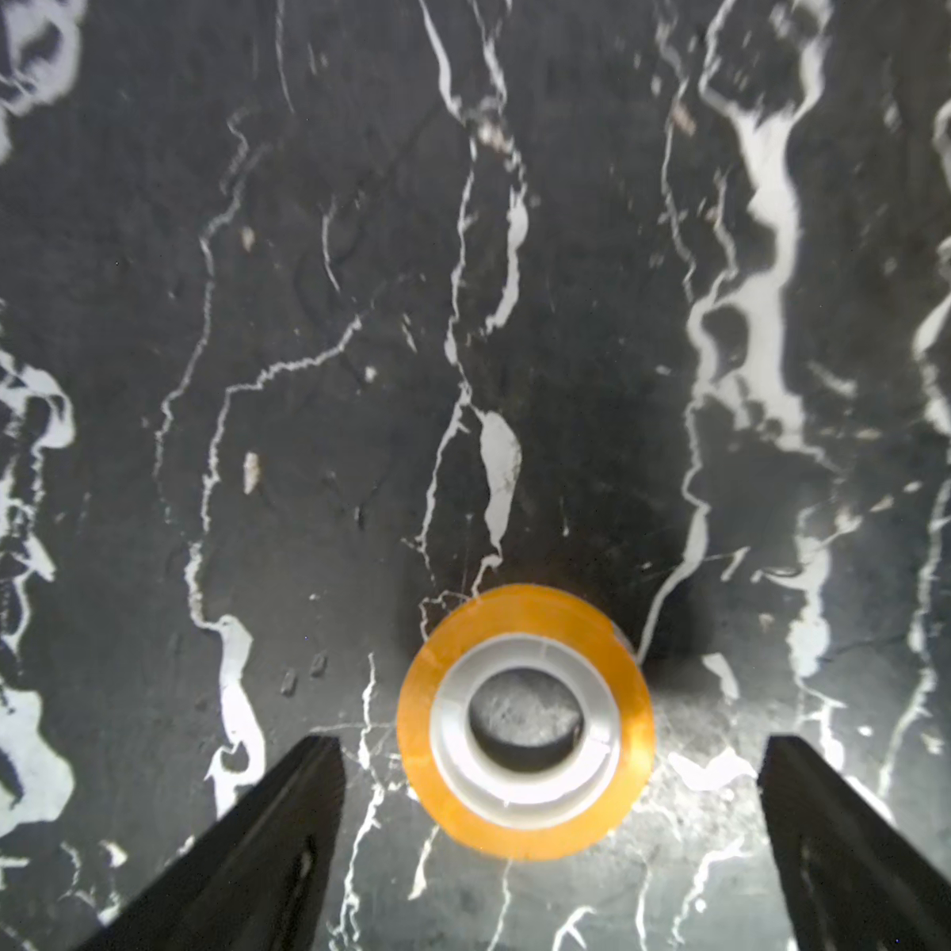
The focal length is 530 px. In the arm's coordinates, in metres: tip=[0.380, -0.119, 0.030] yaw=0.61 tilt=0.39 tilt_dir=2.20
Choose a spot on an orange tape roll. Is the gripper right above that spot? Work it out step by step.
Orange tape roll: pixel (536, 817)
Going straight down, the gripper lands at: (556, 700)
Error right in the picture ≈ -0.005 m
Error up in the picture ≈ -0.017 m
Picture right, in the arm's axes = (cos(yaw), sin(yaw)) = (cos(0.61), sin(0.61)) = (0.820, 0.573)
Picture up, in the arm's axes = (-sin(yaw), cos(yaw)) = (-0.573, 0.820)
Move = error right × picture right + error up × picture up = -0.005 × (0.820, 0.573) + (-0.017) × (-0.573, 0.820) = (0.006, -0.017) m
Goal = tip + move = (0.380, -0.119) + (0.006, -0.017) = (0.386, -0.136) m
Length of the move = √(0.006² + (-0.017)²) = 0.018 m
Lined up (within 0.02 m)? 0.018 < 0.02, so yes
